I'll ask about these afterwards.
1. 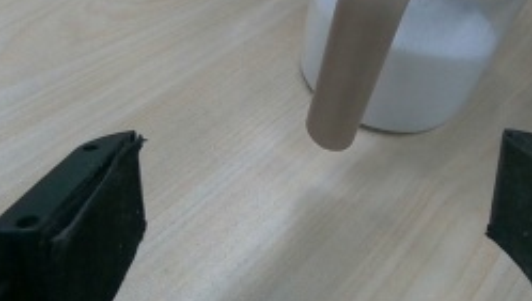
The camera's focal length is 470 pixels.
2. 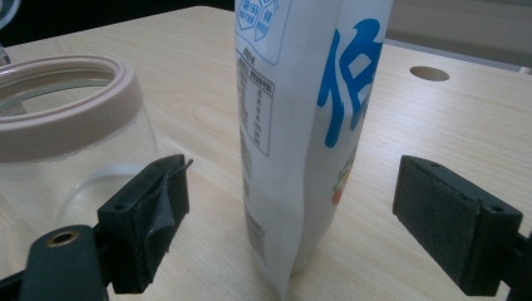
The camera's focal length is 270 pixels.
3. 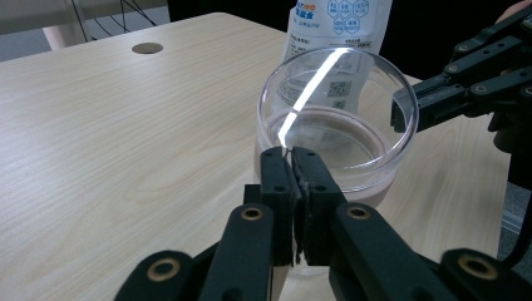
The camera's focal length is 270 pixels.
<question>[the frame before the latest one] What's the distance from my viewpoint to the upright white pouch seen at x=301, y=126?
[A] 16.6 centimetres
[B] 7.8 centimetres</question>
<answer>B</answer>
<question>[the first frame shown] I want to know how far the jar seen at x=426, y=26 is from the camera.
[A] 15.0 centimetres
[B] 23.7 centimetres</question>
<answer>A</answer>
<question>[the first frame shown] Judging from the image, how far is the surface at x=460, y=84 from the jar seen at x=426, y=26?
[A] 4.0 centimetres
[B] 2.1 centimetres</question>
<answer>A</answer>
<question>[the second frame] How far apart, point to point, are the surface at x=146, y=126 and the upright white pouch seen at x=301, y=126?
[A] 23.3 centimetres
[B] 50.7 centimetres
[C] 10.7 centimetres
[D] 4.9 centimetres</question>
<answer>C</answer>
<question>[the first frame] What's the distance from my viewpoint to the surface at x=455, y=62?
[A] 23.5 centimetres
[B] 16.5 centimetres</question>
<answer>B</answer>
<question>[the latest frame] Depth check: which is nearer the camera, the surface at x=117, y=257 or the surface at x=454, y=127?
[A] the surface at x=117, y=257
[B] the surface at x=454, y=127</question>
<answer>A</answer>
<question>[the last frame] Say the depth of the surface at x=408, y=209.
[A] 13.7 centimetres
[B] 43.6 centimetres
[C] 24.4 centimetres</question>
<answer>C</answer>
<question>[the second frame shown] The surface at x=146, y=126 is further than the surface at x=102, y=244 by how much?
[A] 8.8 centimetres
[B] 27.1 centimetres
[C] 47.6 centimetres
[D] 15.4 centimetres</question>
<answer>A</answer>
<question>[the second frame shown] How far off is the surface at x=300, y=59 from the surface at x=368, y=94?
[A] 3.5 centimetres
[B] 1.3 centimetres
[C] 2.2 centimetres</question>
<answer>A</answer>
